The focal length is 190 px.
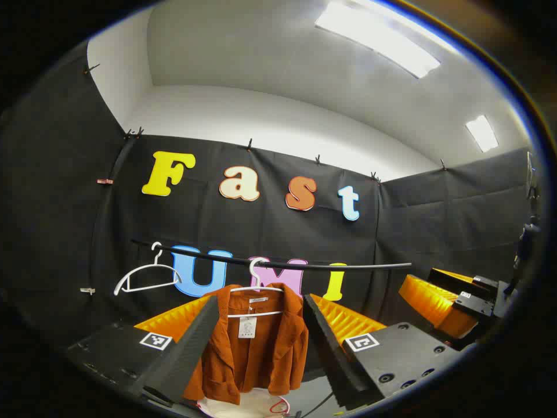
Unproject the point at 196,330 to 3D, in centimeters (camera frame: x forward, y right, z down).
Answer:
(8.2, -4.8, 8.3)

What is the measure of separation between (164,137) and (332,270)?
4.442 feet

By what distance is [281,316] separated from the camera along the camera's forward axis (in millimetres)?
464

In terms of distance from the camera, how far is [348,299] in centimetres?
98.9

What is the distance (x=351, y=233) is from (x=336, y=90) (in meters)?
1.781

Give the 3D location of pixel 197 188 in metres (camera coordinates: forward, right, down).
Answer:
(0.991, -0.462, -0.133)

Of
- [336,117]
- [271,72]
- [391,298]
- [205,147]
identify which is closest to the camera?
[391,298]

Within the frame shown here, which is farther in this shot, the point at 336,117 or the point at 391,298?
the point at 336,117

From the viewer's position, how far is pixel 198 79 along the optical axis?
173.9 centimetres

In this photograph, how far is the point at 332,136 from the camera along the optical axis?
1.911 m

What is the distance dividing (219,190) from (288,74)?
1.738 m

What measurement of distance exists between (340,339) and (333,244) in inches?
40.68

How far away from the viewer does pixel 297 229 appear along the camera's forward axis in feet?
3.485

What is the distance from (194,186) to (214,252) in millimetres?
449

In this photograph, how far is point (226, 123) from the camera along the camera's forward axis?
1714mm

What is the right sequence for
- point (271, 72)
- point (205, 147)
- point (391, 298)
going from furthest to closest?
point (271, 72)
point (205, 147)
point (391, 298)

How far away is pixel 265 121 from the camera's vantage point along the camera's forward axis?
1.825 metres

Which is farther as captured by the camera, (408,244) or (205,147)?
(205,147)

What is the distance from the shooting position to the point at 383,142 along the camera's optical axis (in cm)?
183.3

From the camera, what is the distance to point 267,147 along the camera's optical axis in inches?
49.47

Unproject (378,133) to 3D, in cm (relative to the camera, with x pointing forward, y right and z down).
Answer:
(193.3, 128.6, -108.0)

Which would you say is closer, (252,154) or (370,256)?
(370,256)

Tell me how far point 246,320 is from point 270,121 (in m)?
2.015
